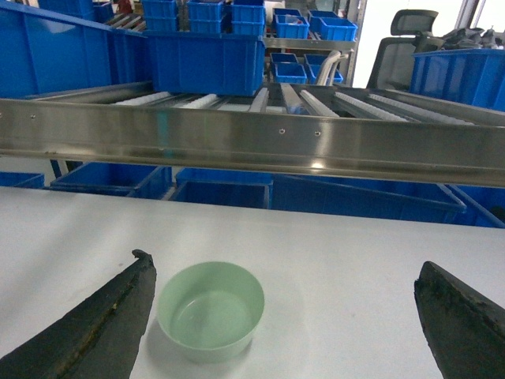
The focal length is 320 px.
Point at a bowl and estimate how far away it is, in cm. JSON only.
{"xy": [211, 310], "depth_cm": 39.0}
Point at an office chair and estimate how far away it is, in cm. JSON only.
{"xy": [398, 43], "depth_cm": 187.0}
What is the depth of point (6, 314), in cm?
37.4
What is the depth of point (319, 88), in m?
1.369
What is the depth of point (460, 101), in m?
1.023
